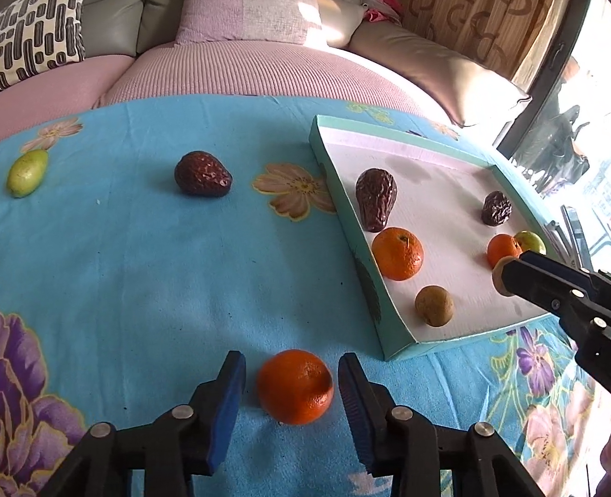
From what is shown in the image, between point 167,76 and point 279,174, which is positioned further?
point 167,76

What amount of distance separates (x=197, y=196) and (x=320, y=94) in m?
0.339

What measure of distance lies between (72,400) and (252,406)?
0.097 meters

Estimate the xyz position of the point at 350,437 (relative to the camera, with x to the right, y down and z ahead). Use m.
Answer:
(0.024, 0.094, 0.119)

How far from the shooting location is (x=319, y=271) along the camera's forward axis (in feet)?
0.593

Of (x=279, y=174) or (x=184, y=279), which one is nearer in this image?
(x=184, y=279)

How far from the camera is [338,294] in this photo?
17.3cm

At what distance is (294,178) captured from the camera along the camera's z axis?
240 millimetres

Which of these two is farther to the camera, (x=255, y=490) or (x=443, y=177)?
(x=443, y=177)

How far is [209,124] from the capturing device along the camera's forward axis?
269mm

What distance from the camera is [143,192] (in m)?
0.191

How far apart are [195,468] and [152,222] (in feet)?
0.530

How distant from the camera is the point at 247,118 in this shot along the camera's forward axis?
0.292 meters

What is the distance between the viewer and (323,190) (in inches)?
9.43

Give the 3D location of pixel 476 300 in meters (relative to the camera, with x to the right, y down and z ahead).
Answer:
(0.143, 0.038, 0.201)

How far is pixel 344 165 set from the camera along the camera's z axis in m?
0.264

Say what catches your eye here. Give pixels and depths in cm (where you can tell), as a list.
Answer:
- dark red wrinkled fruit [202,174]: 18.7 cm
- green fruit [27,172]
- orange [295,386]: 10.7 cm

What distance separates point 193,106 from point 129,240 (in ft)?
0.692
